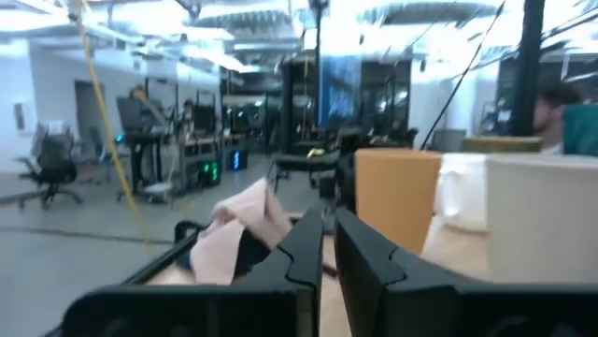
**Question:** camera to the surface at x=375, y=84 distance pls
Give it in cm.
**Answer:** The depth is 486.4 centimetres.

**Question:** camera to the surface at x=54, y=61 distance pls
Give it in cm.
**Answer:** Looks like 476.9 centimetres.

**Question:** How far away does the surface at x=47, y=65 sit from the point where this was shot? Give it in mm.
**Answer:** About 4703 millimetres from the camera.

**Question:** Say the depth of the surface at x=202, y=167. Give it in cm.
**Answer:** It's 514.4 centimetres away.

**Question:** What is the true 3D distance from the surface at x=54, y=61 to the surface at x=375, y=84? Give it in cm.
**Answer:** ~513.1 centimetres

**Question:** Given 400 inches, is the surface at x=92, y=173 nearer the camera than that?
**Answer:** Yes

